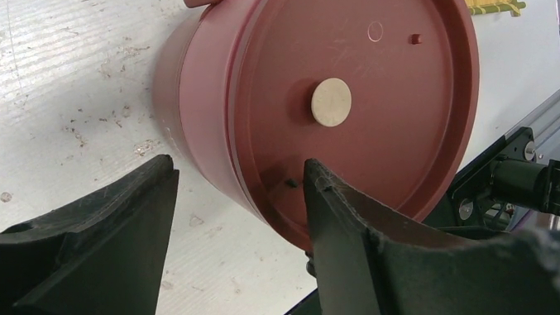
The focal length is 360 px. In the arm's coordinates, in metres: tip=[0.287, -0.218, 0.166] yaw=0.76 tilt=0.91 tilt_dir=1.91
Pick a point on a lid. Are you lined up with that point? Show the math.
Lid: at (356, 78)
Going straight down, the gripper lands at: (238, 163)
Offset right in the image ~ 0.058 m
Offset up in the image ~ 0.036 m
Image right, in the arm's axes = (cos(yaw), sin(yaw)) = (cos(0.76), sin(0.76)) = (0.725, 0.689)
Image up, in the arm's axes = (-sin(yaw), cos(yaw)) = (-0.689, 0.725)
Move = offset right * image right + offset up * image up = 0.058 * (0.725, 0.689) + 0.036 * (-0.689, 0.725) = (0.017, 0.066) m
Target = tip + move = (0.287, -0.218) + (0.017, 0.066) = (0.304, -0.152) m
Length of the move = sqrt(0.017**2 + 0.066**2) = 0.068 m
Lined up (within 0.02 m)? 0.068 >= 0.02, so no
